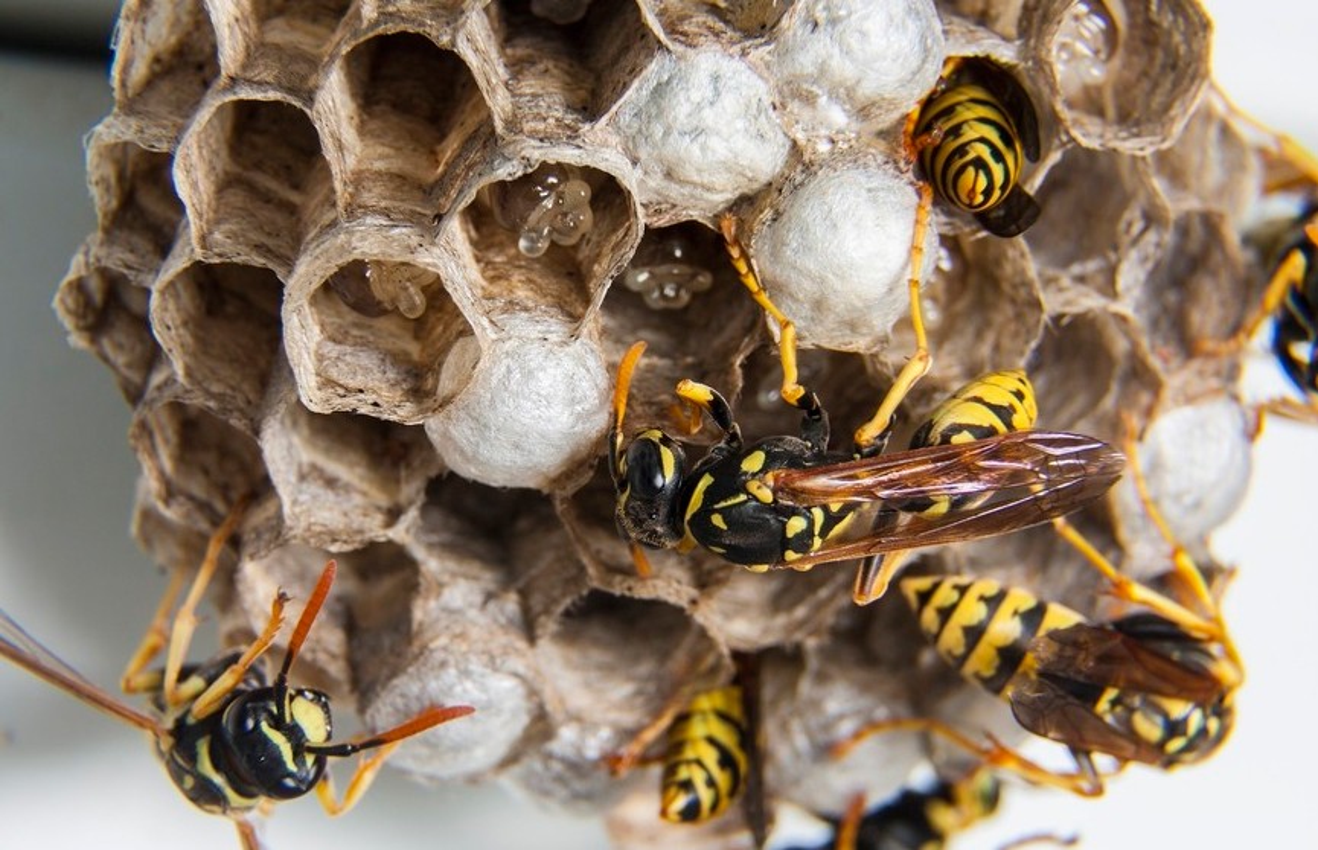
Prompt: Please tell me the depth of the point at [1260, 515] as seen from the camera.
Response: approximately 0.092 m

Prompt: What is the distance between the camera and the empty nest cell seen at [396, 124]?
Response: approximately 0.066 m

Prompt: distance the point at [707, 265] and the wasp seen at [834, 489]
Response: approximately 0.009 m

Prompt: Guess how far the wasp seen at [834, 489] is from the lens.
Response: approximately 0.066 m

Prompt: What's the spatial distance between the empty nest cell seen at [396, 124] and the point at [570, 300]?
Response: approximately 0.008 m

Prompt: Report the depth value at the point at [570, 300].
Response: approximately 0.065 m

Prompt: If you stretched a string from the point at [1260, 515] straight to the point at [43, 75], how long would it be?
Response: approximately 0.056 m

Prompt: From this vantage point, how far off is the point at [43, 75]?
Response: approximately 0.075 m

